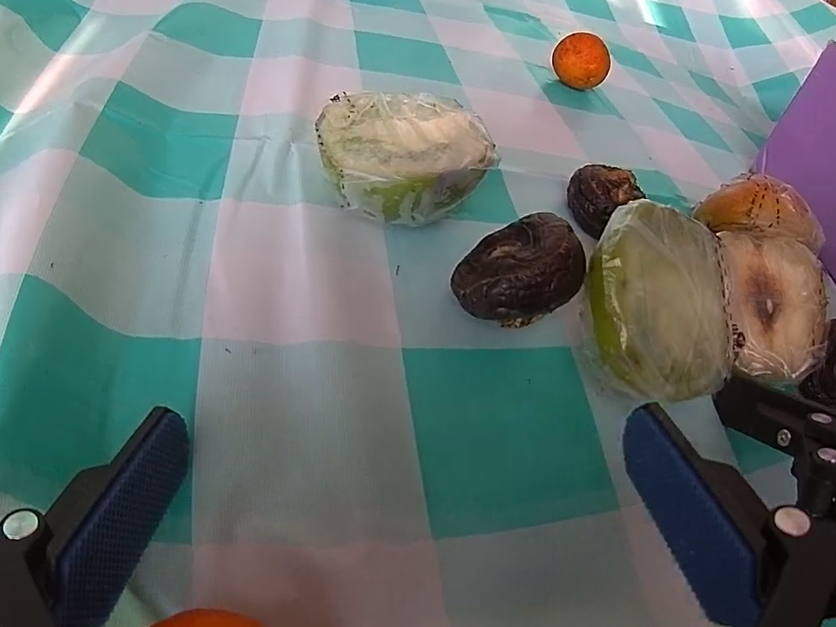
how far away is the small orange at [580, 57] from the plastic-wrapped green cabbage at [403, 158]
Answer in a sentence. My estimate is 0.203 m.
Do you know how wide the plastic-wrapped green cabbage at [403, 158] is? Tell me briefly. About 0.055 m, judging by the image.
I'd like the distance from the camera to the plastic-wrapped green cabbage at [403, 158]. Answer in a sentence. I'd say 0.156 m.
